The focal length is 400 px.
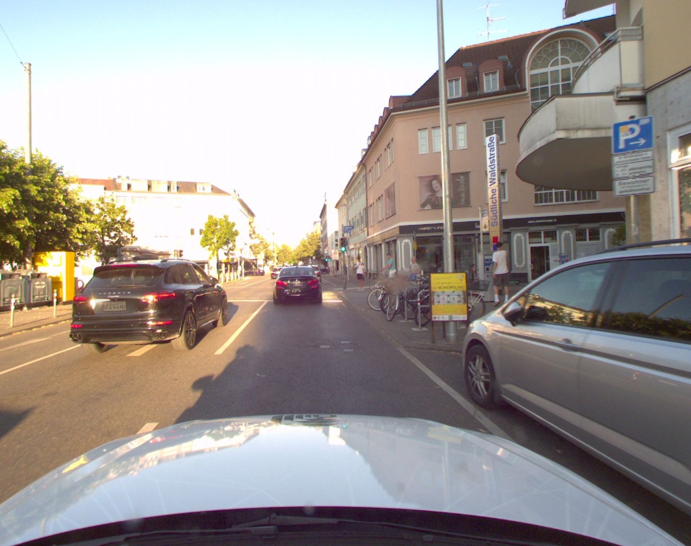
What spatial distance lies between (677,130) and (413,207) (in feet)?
62.6

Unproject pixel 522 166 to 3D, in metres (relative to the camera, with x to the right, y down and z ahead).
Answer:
(4.19, -2.57, 10.32)

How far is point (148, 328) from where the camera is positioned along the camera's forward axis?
6075mm

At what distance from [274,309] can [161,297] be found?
24.7ft

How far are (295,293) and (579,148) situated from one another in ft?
30.6

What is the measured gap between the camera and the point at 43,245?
17.3m

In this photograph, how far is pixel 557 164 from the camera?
10.4m

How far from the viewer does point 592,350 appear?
2.93 m

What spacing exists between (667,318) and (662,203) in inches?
258

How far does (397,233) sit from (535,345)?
78.6 feet

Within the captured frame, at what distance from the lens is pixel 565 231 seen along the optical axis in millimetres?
24359

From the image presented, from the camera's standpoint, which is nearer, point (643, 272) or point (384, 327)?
point (643, 272)

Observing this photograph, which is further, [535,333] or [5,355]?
[5,355]

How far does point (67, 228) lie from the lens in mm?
18048

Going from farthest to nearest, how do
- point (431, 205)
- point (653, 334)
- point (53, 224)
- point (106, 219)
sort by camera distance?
point (106, 219)
point (431, 205)
point (53, 224)
point (653, 334)

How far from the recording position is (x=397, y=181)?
2711 cm

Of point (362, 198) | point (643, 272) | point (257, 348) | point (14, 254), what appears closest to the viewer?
point (643, 272)

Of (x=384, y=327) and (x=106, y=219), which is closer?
(x=384, y=327)

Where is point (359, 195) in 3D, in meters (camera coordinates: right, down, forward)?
(1.15, -8.40, 44.15)

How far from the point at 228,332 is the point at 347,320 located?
3.32 meters

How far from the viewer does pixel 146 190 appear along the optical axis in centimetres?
7464

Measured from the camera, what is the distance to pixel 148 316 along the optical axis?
6.23m

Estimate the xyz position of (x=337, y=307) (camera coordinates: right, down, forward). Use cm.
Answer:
(-37, 115, 1385)
